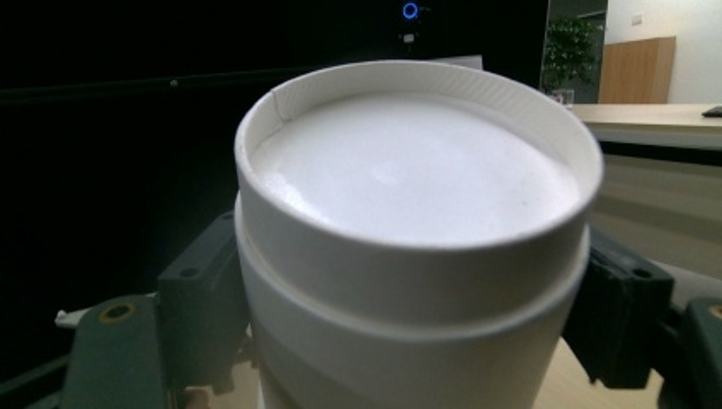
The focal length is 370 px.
- the spot at pixel 169,232 or the spot at pixel 607,46 in front: The spot at pixel 169,232
- the spot at pixel 607,46 distance from the spot at pixel 634,150: 3683 millimetres
- lens-to-spot at pixel 525,28 distance: 1159 millimetres
- camera-to-spot at pixel 634,150 distance: 978 millimetres
- the spot at pixel 109,84 depth (from camera): 1011 millimetres
- the spot at pixel 525,28 / the spot at pixel 515,21 distance: 39 millimetres
